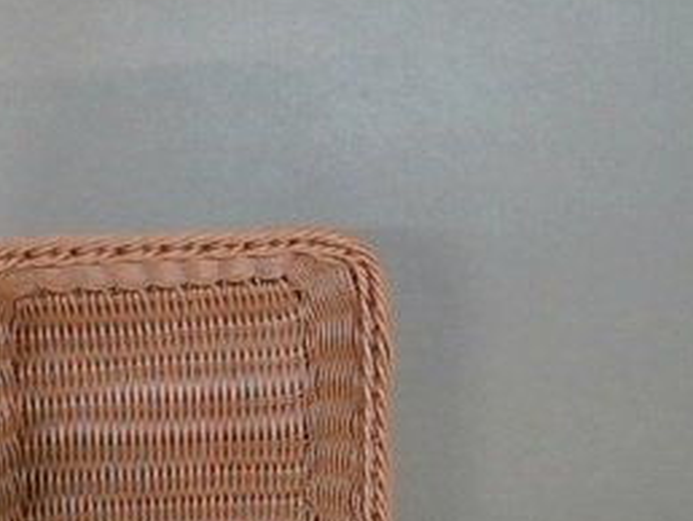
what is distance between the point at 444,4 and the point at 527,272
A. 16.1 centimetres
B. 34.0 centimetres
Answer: A
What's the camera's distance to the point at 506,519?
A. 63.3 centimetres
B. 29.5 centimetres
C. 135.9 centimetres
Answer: A
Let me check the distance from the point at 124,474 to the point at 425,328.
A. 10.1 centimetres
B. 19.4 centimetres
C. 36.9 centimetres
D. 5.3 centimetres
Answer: B
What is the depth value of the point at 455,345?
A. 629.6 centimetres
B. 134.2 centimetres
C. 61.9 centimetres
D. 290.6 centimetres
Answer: C
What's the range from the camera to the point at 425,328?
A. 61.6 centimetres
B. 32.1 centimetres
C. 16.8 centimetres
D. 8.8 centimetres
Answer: A
